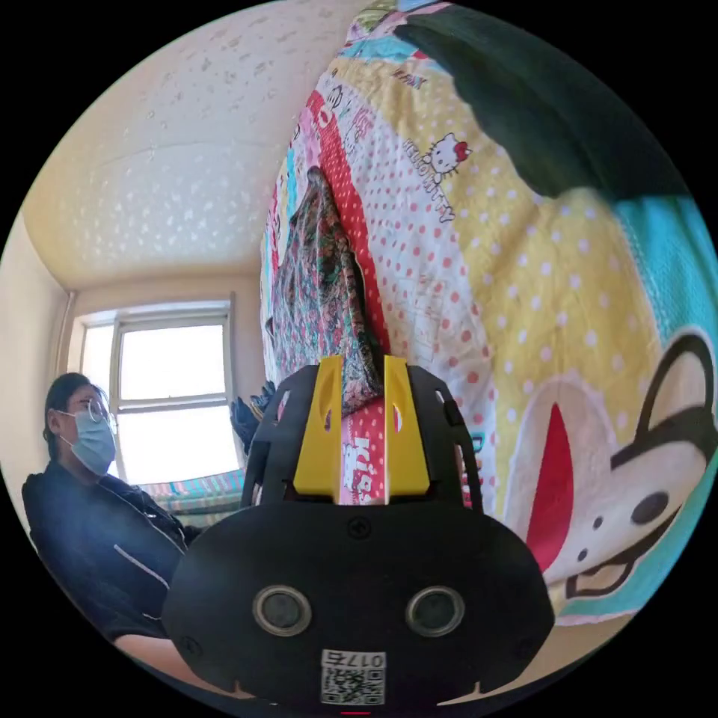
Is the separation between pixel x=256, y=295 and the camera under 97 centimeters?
No.
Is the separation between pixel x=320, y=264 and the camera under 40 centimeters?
Yes.
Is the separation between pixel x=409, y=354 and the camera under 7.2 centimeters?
No.
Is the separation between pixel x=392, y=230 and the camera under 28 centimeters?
Yes.
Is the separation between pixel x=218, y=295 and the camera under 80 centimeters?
No.
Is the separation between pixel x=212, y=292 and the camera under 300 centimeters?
Yes.
